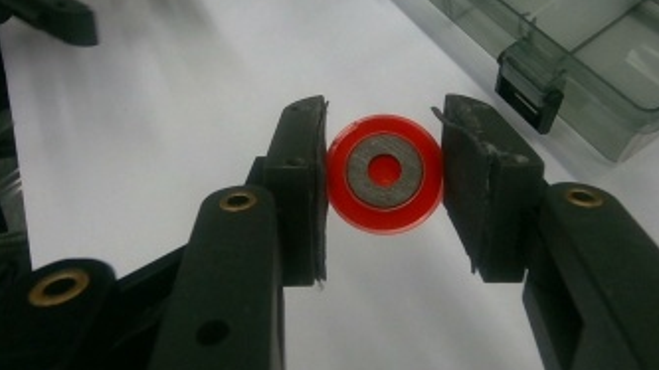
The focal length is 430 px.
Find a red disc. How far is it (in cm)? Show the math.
Position in the image: (384, 153)
Edge pixels: (383, 115), (383, 232)
Apparent span = 232 - 115 = 117 px
True span: about 2.5 cm
Distance from the camera = focal length * true span / apparent span = 430 * 2.5 / 117 = 9.2 cm
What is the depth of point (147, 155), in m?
0.224
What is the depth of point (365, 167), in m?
0.094
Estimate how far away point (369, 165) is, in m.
0.094
